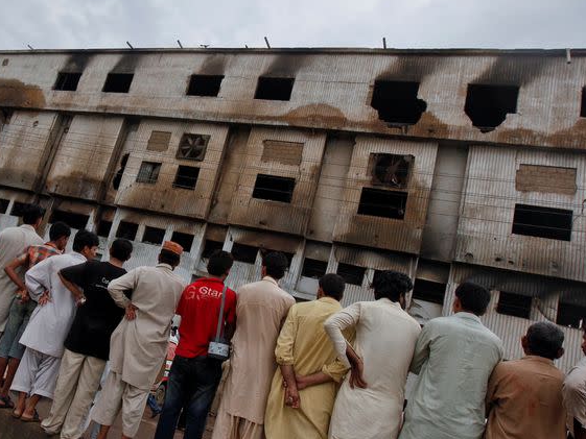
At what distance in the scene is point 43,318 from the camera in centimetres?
376

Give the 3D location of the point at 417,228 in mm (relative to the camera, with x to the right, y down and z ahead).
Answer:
(4353, 334, 15278)

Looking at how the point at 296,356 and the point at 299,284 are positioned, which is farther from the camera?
the point at 299,284

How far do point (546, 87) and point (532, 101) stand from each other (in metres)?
0.73

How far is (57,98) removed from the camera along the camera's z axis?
2159 centimetres

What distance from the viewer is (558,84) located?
51.5 ft

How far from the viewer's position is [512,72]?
53.5 ft

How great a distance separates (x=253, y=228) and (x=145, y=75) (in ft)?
34.7

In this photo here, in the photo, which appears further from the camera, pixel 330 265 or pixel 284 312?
pixel 330 265

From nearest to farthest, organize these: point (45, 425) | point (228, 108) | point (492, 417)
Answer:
point (492, 417), point (45, 425), point (228, 108)

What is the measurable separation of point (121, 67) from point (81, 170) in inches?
239

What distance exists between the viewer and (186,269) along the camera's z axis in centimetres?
1703

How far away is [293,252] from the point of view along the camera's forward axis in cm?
1635

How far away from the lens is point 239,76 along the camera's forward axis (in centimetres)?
1944

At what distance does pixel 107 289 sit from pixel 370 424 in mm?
2428

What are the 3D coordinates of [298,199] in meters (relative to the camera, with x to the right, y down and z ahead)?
(0.17, -0.79, 16.76)

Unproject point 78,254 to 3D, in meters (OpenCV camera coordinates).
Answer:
(-2.20, 0.36, 4.11)

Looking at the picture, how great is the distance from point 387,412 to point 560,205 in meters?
14.1

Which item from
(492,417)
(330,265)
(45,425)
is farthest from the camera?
(330,265)

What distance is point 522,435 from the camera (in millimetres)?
2746

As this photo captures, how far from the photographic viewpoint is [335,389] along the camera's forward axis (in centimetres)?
333

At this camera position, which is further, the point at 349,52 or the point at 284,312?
the point at 349,52

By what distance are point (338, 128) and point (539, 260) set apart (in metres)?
8.39
